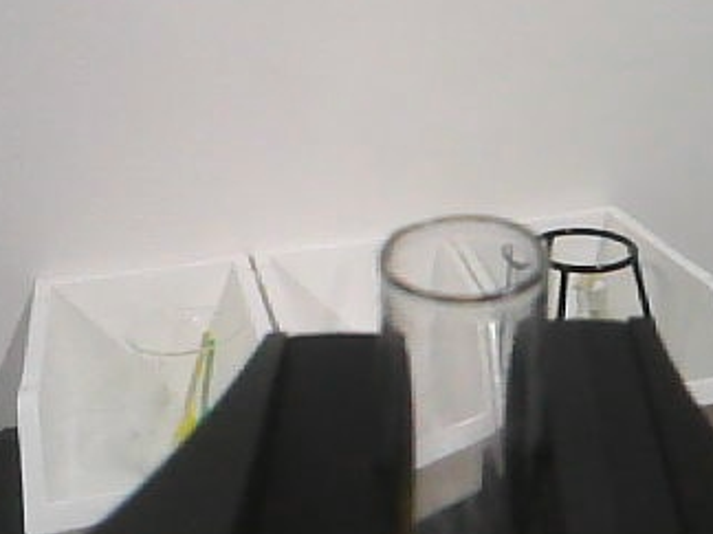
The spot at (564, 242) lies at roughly 33 inches from the camera.
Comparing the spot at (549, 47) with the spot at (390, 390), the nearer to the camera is the spot at (390, 390).
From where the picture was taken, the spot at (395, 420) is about 4 inches away.
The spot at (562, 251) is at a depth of 33 inches.
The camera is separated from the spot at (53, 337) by 31 inches.
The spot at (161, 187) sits 33 inches from the camera.
